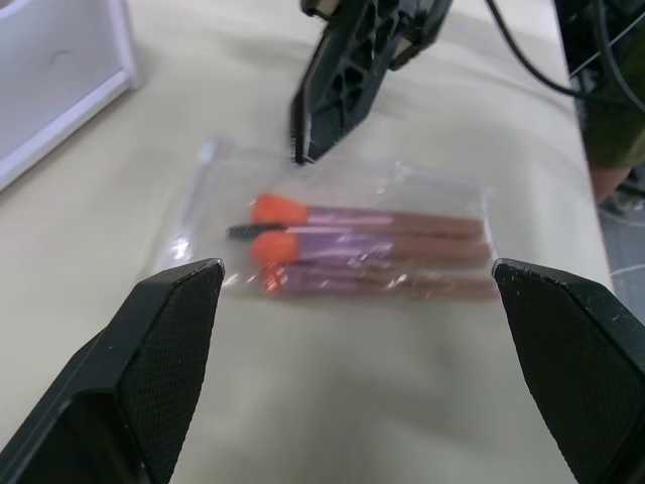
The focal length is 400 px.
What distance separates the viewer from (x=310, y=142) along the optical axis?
15.9 cm

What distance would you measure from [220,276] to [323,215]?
3.40 inches

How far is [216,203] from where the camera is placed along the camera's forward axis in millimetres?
179

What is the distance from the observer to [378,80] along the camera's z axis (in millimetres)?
160

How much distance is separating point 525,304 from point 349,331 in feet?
0.24

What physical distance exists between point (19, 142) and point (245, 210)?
0.10m

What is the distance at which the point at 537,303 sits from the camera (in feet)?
0.27

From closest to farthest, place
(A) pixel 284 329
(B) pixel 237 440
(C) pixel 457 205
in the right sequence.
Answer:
(B) pixel 237 440, (A) pixel 284 329, (C) pixel 457 205

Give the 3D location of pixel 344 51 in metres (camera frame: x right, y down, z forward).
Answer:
(0.008, -0.069, 0.145)

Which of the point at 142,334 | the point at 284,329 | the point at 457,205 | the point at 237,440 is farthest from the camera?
the point at 457,205

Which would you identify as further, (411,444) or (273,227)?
(273,227)

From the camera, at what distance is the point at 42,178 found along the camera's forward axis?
17.6cm

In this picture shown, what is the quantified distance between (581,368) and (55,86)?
21.4cm

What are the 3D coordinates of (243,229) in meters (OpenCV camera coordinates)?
(-0.033, -0.005, 0.170)

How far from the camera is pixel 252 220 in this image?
173 mm

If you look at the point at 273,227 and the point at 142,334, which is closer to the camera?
the point at 142,334

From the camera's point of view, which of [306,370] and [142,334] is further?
[306,370]

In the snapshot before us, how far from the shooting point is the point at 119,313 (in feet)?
0.22

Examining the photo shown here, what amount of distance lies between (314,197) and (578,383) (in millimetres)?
139

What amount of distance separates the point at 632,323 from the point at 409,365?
3.37 inches

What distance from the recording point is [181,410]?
7.4 cm

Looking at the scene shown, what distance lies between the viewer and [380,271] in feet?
0.54

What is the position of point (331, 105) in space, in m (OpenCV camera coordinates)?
(0.004, -0.053, 0.155)
